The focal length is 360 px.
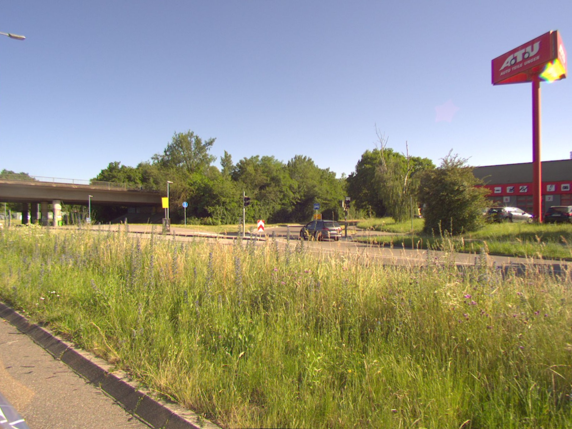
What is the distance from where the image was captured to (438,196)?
27.3 meters

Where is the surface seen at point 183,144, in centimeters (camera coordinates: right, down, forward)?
(-1783, -1176, 6098)

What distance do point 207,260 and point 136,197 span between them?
64.8m

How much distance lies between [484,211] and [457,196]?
7.13 feet

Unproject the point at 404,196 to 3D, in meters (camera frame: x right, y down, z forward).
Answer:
(12.69, -1.87, 38.82)

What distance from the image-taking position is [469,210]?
27.7m

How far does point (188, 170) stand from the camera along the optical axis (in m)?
64.2

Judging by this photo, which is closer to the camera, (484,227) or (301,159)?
(484,227)

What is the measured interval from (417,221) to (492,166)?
19863mm

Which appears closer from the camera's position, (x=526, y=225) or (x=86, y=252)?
(x=86, y=252)

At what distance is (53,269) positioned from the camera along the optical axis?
23.2ft

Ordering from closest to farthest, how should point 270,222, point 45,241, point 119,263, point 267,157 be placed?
point 119,263
point 45,241
point 270,222
point 267,157

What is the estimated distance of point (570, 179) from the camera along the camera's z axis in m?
44.6

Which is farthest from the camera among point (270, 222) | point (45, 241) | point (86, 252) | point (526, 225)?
point (270, 222)

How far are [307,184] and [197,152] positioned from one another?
2572 centimetres

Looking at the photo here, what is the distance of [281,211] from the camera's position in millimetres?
73591

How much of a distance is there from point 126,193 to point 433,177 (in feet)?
172

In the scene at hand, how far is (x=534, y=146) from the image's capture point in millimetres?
29034

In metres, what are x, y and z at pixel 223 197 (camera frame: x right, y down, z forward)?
(-10.87, -2.80, 61.57)

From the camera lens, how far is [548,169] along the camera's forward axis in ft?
151

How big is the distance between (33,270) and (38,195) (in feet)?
189

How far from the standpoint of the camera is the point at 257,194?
70.0m

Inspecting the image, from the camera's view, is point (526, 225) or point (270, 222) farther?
point (270, 222)
